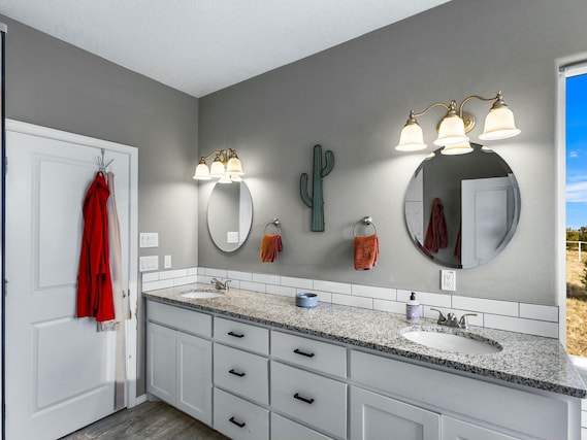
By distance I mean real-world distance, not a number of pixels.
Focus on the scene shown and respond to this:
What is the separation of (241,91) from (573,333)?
9.12 feet

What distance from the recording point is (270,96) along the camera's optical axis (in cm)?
270

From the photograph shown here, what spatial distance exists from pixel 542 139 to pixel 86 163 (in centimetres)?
282

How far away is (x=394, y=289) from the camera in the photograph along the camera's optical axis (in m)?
2.07

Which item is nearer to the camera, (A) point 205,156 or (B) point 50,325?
(B) point 50,325

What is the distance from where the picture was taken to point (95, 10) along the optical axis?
75.8 inches

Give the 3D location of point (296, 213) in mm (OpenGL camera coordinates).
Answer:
(21, 48, -2532)

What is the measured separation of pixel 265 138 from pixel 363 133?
88 cm

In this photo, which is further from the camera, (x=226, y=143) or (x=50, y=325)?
(x=226, y=143)

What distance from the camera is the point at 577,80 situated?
65.6 inches

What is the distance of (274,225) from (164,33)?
1.55 m

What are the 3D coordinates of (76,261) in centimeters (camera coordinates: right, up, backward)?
(-154, -29, -227)

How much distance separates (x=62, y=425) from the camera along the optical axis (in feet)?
7.13

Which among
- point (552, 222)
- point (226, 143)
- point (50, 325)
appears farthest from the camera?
point (226, 143)

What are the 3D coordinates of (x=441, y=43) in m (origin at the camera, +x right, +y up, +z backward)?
(0.86, 1.04, -1.96)

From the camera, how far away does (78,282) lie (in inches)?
89.3

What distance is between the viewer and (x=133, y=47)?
2.33 m

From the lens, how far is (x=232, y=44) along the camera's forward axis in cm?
232

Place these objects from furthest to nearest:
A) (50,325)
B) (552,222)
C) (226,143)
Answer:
(226,143)
(50,325)
(552,222)

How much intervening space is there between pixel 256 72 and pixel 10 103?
1710 millimetres

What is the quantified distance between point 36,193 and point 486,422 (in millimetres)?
2716

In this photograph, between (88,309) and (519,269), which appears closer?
(519,269)

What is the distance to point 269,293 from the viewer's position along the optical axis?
2.64 metres
